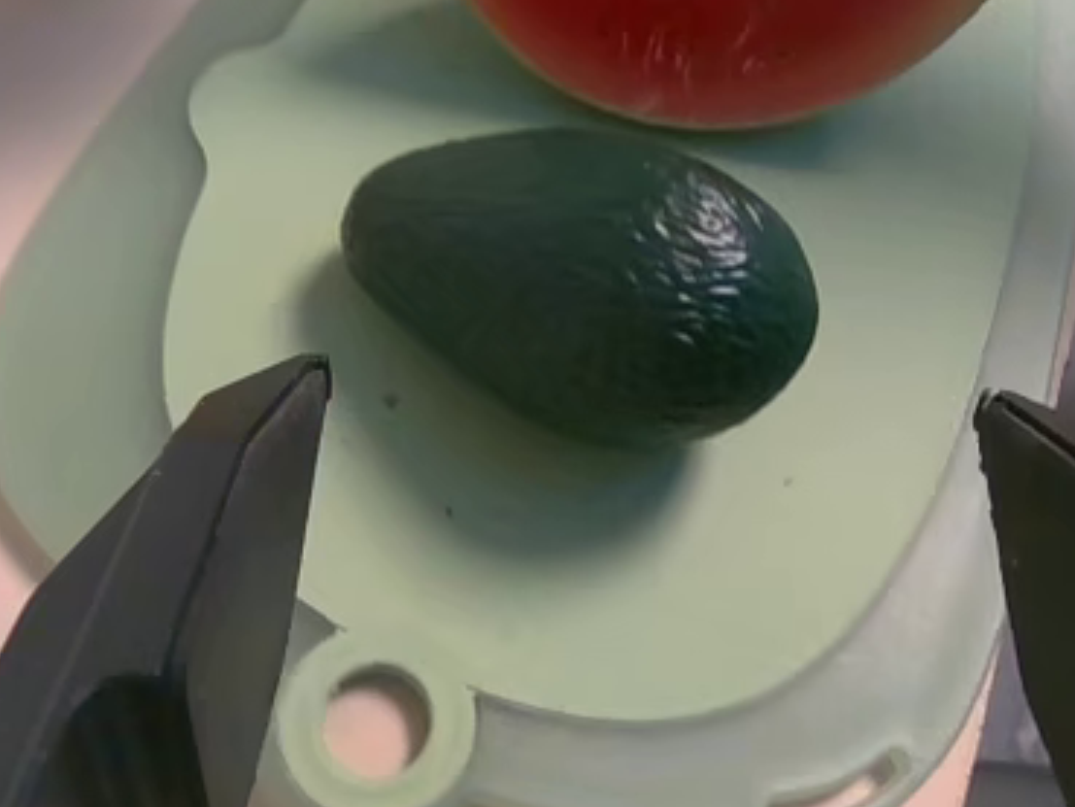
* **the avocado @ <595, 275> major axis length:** 3.5 in
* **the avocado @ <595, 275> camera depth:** 7.8 in
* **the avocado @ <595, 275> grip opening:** 2.1 in
